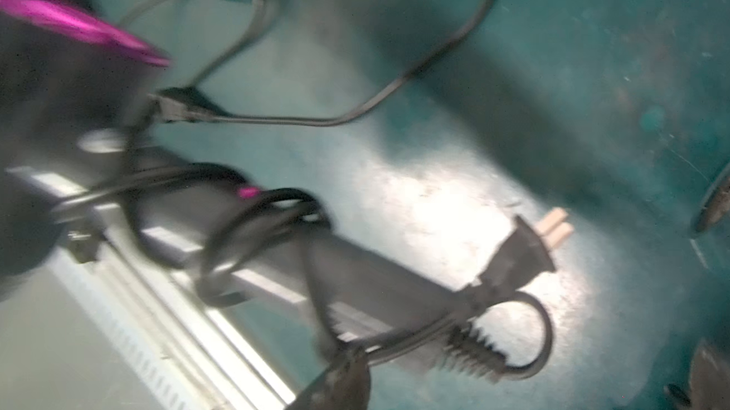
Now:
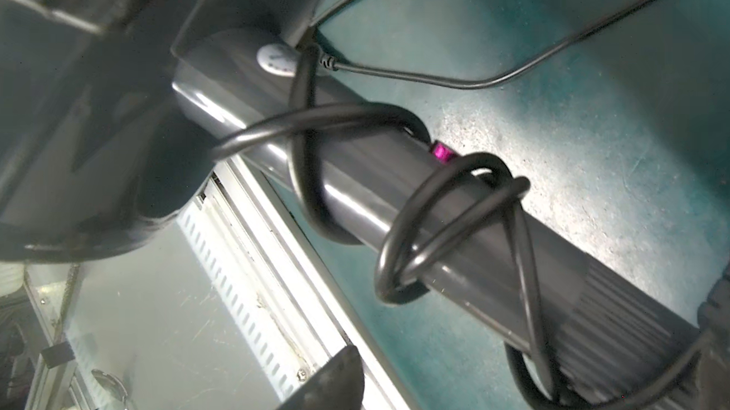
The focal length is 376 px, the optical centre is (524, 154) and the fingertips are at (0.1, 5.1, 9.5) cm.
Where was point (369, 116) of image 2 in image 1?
[185, 174]
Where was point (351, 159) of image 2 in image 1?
[173, 207]
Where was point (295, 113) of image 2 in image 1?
[121, 178]
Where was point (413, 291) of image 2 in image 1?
[236, 297]
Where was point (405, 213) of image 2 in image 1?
[208, 240]
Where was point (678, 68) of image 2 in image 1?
[484, 91]
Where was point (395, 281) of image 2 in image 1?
[208, 286]
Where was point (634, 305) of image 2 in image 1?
[405, 282]
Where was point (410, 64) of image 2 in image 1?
[280, 109]
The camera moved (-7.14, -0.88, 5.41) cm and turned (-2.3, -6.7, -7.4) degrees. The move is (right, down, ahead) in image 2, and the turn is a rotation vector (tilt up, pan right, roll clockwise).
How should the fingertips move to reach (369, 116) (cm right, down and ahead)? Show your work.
In image 1: (185, 174)
Lens distortion: small
Corrected for the turn = (185, 174) rotated by (2.3, 6.7, 7.4) degrees = (258, 121)
Shift in x = 258 - 369 = -111 px
Pixels from centre = 258 - 524 = -266 px
Depth = (focal length × move right - pixels from centre × move ahead) / shift = (376 × (-7.14) - (-266) × 5.41) / (-111) = (-2684.64 - (-1439.06)) / (-111) = -1245.58 / (-111) = 11.2 cm
Right of the camera = (x - centre x) × depth / focal length = (369 - 524) × 11.2 / 376 = -4.6 cm
Down from the camera = (y - centre y) × depth / focal length = (116 - 154) × 11.2 / 376 = -1.1 cm
From the fingertips = (right, down, depth) - fingertips = (-4.6, -1.1, 11.2) - (0.1, 5.1, 9.5) = (-4.7, -6.2, 1.7) cm
Between the fingers? no
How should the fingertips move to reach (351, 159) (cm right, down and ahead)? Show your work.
In image 1: (173, 207)
Lens distortion: small
Corrected for the turn = (173, 207) rotated by (2.3, 6.7, 7.4) degrees = (246, 149)
Shift in x = 246 - 351 = -105 px
Pixels from centre = 246 - 524 = -278 px
Depth = (focal length × move right - pixels from centre × move ahead) / shift = (376 × (-7.14) - (-278) × 5.41) / (-105) = (-2684.64 - (-1503.98)) / (-105) = -1180.66 / (-105) = 11.2 cm
Right of the camera = (x - centre x) × depth / focal length = (351 - 524) × 11.2 / 376 = -5.2 cm
Down from the camera = (y - centre y) × depth / focal length = (159 - 154) × 11.2 / 376 = 0.1 cm
From the fingertips = (right, down, depth) - fingertips = (-5.2, 0.1, 11.2) - (0.1, 5.1, 9.5) = (-5.3, -5.0, 1.7) cm
Between the fingers? no
